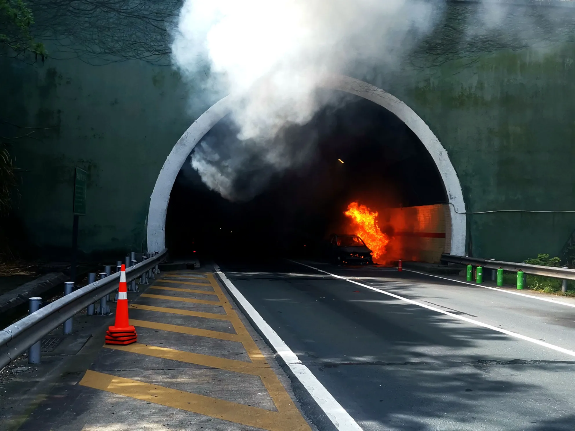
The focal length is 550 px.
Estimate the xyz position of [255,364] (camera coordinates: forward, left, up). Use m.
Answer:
(5.70, 0.34, -1.56)

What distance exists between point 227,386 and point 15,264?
12.0 metres

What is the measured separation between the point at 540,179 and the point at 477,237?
3084mm

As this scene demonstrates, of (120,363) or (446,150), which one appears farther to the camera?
(446,150)

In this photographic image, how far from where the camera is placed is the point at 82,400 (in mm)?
4527

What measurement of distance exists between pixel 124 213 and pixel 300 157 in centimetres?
1014

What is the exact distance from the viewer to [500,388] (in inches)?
195

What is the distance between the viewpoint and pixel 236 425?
4035 mm

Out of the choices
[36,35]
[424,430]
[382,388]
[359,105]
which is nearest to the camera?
[424,430]

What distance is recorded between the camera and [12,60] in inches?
656

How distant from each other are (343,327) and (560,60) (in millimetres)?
16124

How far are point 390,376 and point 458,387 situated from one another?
0.65 m

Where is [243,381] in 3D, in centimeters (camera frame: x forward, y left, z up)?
(511, 41, -156)

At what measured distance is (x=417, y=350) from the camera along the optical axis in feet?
21.0

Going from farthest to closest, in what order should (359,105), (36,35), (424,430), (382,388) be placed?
(359,105) > (36,35) > (382,388) > (424,430)

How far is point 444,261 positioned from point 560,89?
24.2 feet

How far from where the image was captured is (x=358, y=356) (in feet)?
20.1

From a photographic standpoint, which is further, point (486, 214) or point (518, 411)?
point (486, 214)

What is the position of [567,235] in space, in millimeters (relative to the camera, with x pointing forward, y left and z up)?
(18844, -9646, -697)

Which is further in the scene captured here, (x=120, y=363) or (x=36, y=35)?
(x=36, y=35)

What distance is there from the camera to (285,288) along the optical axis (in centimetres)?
1257

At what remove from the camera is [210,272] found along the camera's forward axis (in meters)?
17.0

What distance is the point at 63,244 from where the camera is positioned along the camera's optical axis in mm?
16656
